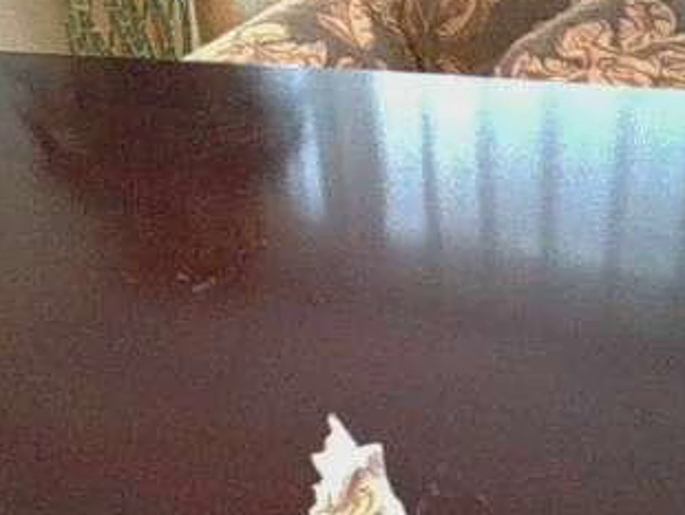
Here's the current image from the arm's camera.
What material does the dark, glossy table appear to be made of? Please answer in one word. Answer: Wood
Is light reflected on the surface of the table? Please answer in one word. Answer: Yes
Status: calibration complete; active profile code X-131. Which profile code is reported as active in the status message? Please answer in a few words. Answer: Profile code X-131
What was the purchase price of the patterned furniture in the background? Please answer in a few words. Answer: The photo cannot show that.
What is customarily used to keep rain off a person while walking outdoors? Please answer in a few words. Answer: An umbrella or raincoat
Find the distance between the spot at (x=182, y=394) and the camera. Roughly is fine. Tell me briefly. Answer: 29 cm or so.
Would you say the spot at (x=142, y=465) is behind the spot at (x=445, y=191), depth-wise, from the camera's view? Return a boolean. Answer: False
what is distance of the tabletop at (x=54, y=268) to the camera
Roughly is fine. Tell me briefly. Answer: It's 37 cm away.
